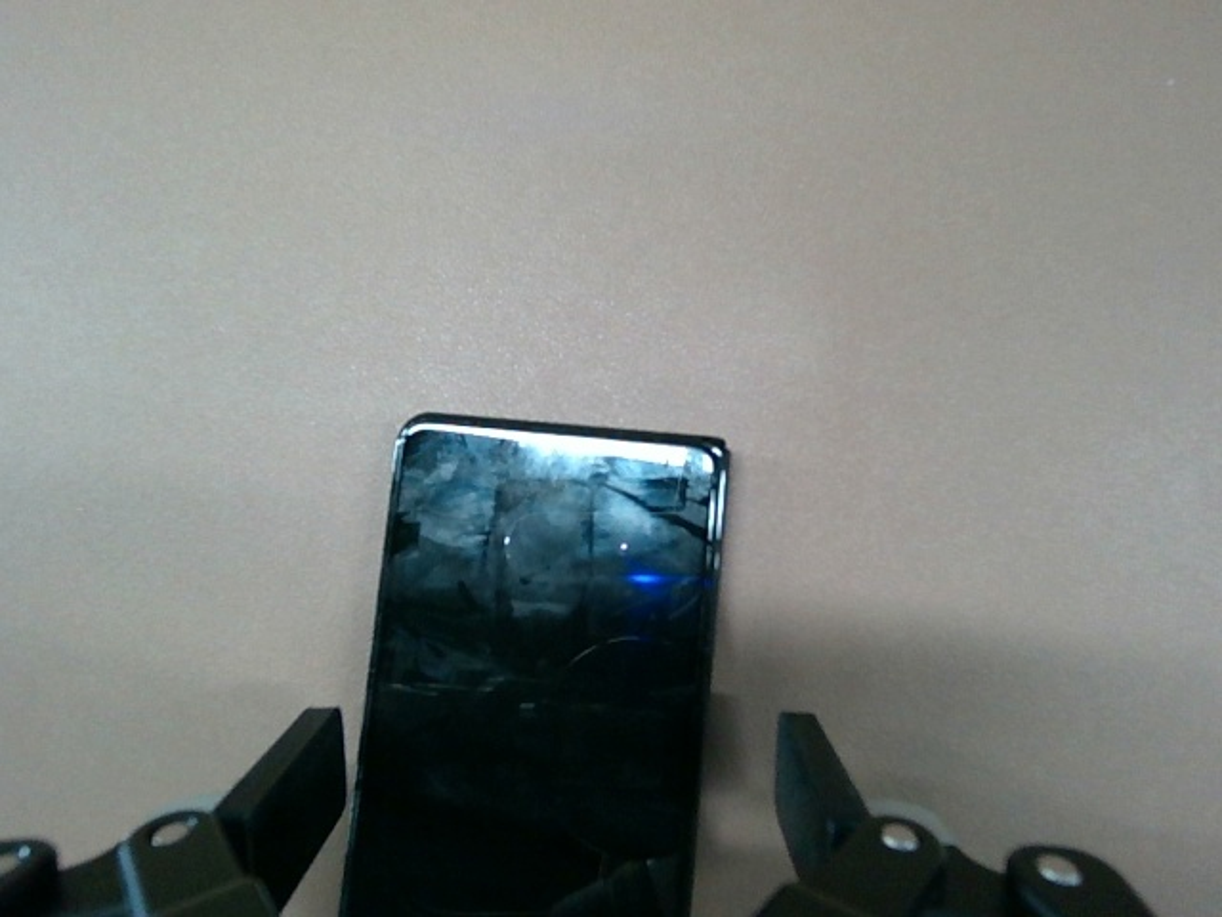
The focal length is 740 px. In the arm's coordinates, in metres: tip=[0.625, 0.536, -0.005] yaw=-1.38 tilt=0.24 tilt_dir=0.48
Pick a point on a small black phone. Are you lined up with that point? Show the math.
Small black phone: at (537, 698)
Going straight down, the gripper lands at: (567, 730)
Offset right in the image ≈ -0.004 m
Offset up in the image ≈ 0.009 m
Image right, in the arm's axes = (cos(yaw), sin(yaw)) = (cos(-1.38), sin(-1.38)) = (0.190, -0.982)
Image up, in the arm's axes = (-sin(yaw), cos(yaw)) = (0.982, 0.190)
Move = offset right · image right + offset up · image up = -0.004 · (0.190, -0.982) + 0.009 · (0.982, 0.190) = (0.008, 0.006) m
New position = tip + move = (0.625, 0.536) + (0.008, 0.006) = (0.633, 0.542) m
Distance to move = √(0.008² + 0.006²) = 0.010 m
Lined up (within 0.02 m)? 0.010 < 0.02, so yes
